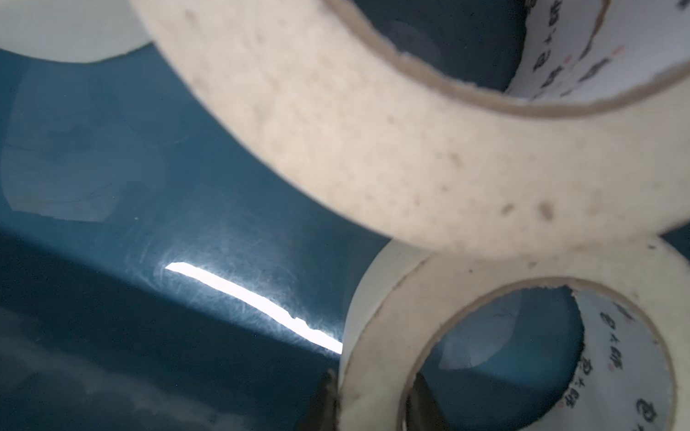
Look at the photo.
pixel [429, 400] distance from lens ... 81 millimeters
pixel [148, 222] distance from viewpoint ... 119 millimeters
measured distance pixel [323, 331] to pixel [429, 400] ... 52 millimeters
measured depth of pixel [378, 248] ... 118 millimeters
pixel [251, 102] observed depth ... 44 millimeters
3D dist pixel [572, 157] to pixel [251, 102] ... 46 millimeters
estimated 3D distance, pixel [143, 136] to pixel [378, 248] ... 92 millimeters
